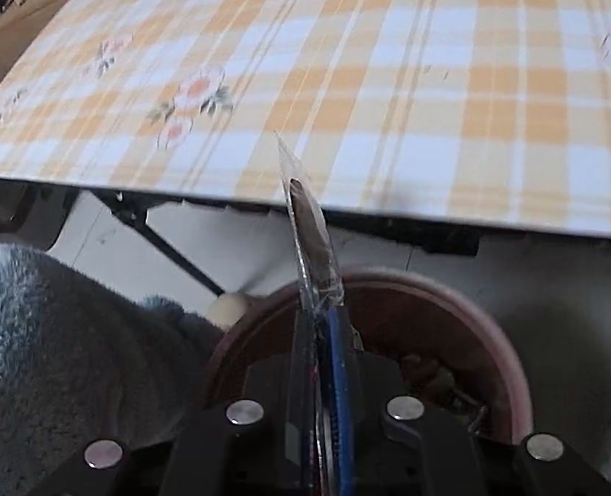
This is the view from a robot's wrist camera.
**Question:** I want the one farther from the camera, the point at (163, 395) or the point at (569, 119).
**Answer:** point at (163, 395)

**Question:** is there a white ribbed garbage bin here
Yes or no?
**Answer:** No.

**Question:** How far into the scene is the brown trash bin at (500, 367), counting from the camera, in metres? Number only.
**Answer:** 0.282

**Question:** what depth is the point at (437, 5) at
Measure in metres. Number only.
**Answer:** 0.236

